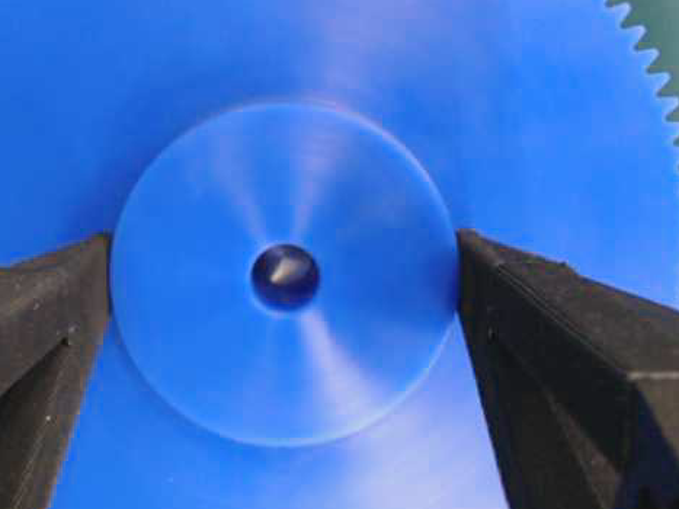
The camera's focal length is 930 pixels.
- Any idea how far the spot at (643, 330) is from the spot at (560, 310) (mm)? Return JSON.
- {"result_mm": 12}
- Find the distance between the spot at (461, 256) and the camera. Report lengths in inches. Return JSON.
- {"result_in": 6.4}
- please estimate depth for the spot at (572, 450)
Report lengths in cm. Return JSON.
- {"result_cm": 13.1}
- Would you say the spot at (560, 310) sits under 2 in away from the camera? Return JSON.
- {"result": false}
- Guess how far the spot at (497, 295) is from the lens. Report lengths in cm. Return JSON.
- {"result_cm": 14.0}
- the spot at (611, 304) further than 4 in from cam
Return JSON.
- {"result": true}
